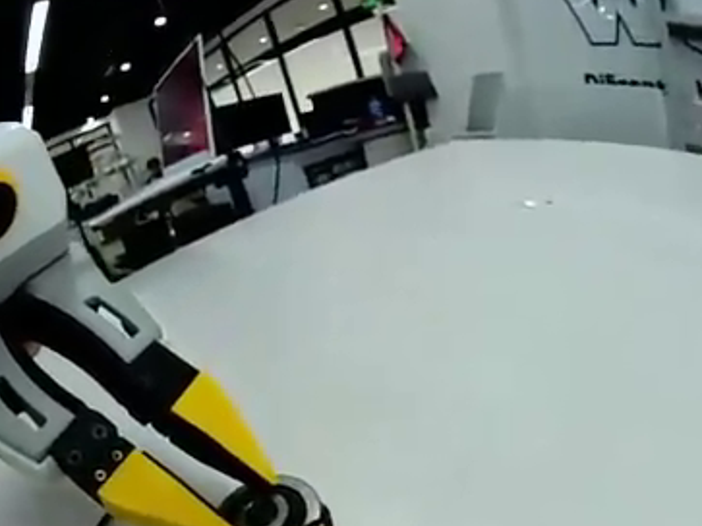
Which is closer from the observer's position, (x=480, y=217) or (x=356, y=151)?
(x=480, y=217)

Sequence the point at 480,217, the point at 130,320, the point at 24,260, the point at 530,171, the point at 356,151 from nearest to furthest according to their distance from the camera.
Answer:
the point at 24,260, the point at 130,320, the point at 480,217, the point at 530,171, the point at 356,151

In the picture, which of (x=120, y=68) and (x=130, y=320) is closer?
(x=130, y=320)

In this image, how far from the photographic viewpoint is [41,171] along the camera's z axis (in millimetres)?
108

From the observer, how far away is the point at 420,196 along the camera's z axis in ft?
1.79

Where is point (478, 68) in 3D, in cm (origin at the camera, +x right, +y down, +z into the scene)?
(70.6, -106.7, 197.1)

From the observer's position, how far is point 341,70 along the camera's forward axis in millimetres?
3558

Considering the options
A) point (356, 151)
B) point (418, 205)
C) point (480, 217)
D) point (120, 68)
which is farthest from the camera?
point (120, 68)

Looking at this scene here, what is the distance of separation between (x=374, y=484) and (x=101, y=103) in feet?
17.63

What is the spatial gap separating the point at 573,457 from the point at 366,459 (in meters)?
0.09

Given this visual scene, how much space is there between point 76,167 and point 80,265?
339.9cm

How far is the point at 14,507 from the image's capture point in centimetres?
14.5

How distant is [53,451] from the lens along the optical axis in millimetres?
93

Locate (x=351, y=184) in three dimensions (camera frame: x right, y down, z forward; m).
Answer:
(0.002, -0.139, 0.715)

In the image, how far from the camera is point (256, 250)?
476 millimetres

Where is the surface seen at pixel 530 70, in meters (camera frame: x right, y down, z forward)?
(0.917, -0.993, 1.762)

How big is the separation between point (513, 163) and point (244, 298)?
0.53 m

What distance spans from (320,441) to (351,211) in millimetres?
398

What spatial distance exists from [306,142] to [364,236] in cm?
168.9

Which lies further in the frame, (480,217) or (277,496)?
(480,217)

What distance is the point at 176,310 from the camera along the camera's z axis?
0.36 meters

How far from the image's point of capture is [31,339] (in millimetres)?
135

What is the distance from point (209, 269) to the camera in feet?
1.48
